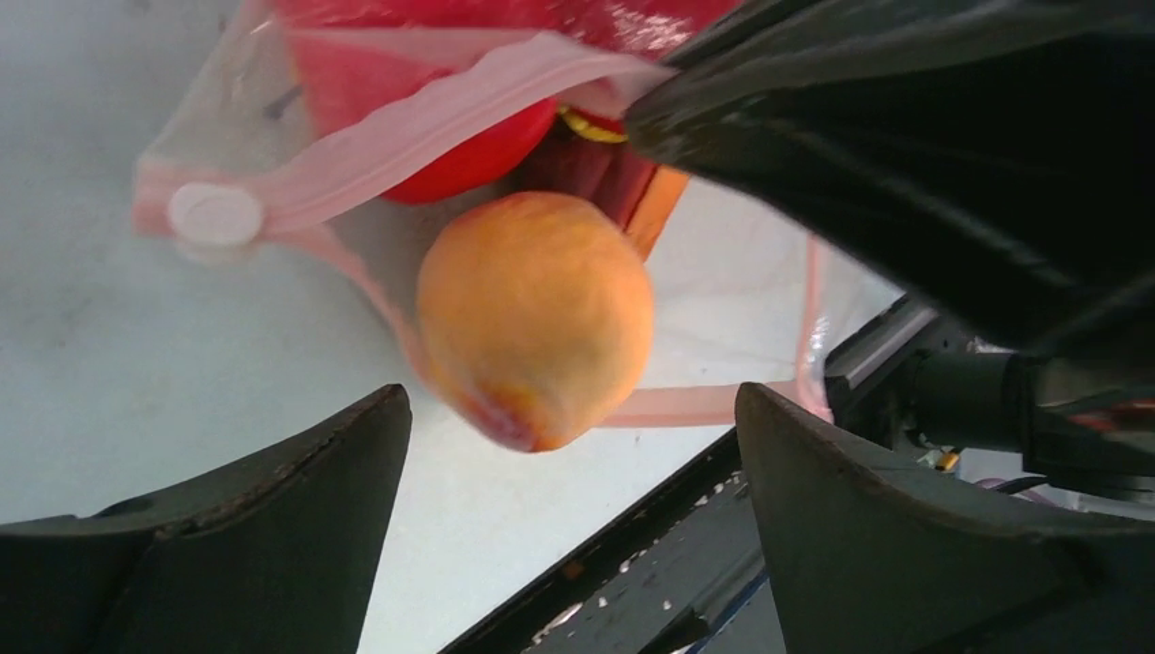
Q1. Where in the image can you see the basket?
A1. No basket visible.

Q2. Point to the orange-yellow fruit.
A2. (533, 314)

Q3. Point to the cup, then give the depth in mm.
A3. Cup not found.

